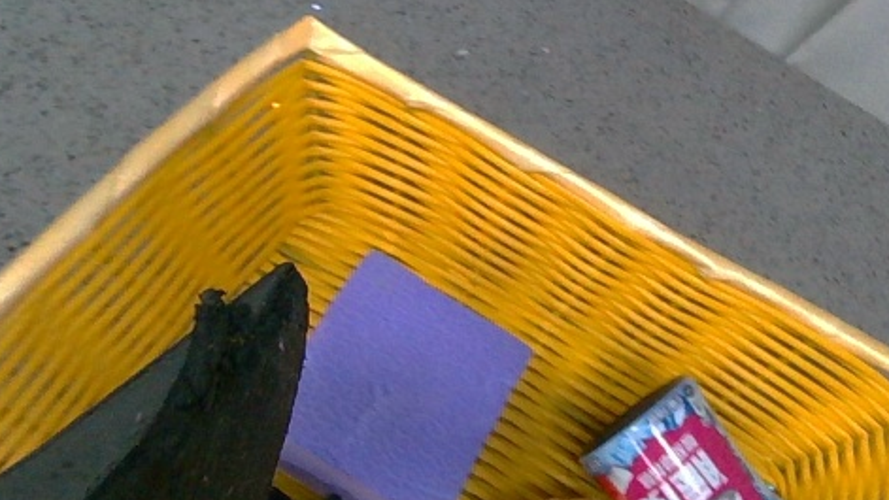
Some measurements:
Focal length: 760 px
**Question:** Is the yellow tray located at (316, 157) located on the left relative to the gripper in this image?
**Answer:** Yep

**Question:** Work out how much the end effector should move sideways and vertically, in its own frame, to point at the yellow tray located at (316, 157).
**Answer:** 97 millimetres to the left; 77 millimetres down

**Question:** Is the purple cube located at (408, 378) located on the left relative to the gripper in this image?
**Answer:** Yep

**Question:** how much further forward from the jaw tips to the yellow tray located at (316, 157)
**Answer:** 168 millimetres

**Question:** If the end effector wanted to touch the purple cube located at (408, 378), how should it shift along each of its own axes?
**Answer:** 48 millimetres to the left; 92 millimetres down; 72 millimetres forward

